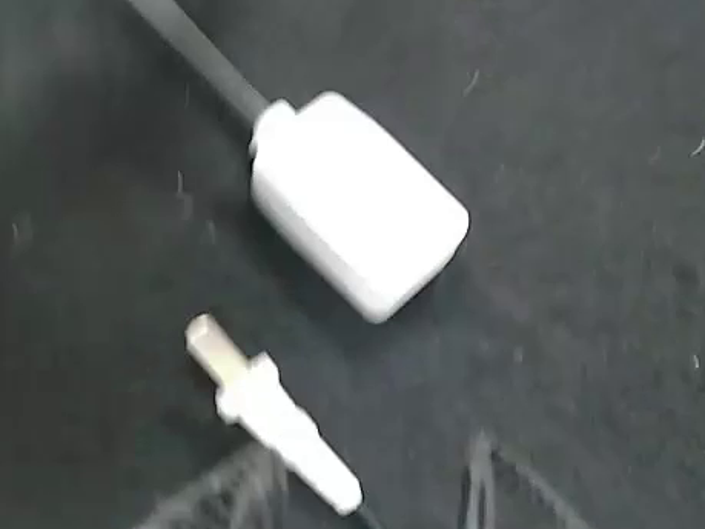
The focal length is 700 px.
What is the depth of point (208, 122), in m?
0.175
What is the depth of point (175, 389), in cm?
15.9
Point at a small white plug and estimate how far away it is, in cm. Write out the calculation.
Position in the image: (350, 199)
Edges: (295, 247), (398, 144)
Size in the image = sqrt((398 - 295)^2 + (247 - 144)^2) = 146 px
Physical size ≈ 3.4 cm
Depth = focal length * physical size / size in the image = 700 * 3.4 / 146 = 16.3 cm
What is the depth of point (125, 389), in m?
0.157
